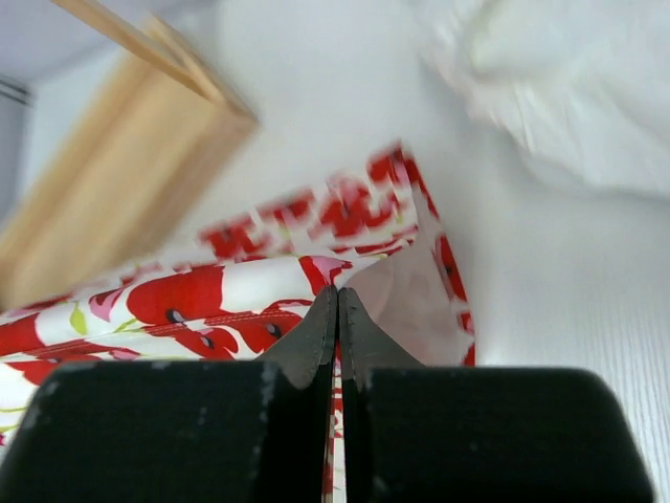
- I need to know which of pixel x=136, y=50 and pixel x=247, y=205 is farther from the camera.
- pixel x=247, y=205
- how far is it pixel x=247, y=205 to pixel x=143, y=312
Answer in centimeters.
- approximately 25.7 centimetres
- Find the difference in distance from the camera, pixel x=56, y=68 versus pixel x=143, y=312. Answer in centimeters.
- approximately 43.0 centimetres
